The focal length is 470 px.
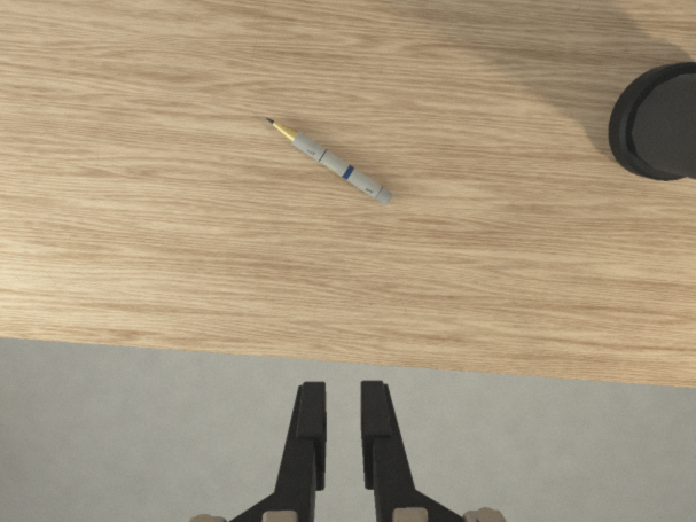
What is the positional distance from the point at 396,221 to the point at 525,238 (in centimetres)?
11.6

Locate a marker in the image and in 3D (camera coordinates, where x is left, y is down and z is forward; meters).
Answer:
(335, 163), at (0.010, -0.080, 0.381)

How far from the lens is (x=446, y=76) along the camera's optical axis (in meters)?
0.37

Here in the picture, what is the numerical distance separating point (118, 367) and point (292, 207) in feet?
4.31

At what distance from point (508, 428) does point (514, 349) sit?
1242 millimetres

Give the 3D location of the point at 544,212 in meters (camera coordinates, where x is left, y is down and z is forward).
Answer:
(-0.171, -0.042, 0.407)

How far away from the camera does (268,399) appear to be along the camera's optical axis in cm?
150.7

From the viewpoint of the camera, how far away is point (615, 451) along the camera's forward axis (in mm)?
1572

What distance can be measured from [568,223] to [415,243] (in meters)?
0.13

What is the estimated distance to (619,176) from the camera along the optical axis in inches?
15.61

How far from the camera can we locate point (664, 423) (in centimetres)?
153.6

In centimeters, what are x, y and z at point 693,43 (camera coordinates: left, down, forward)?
(-26.9, -17.0, 36.3)

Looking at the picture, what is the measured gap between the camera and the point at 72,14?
356 millimetres

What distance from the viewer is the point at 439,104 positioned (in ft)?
1.24

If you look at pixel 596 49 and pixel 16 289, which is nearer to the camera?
pixel 596 49

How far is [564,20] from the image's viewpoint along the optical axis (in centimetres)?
35.7

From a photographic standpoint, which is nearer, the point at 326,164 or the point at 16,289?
the point at 326,164
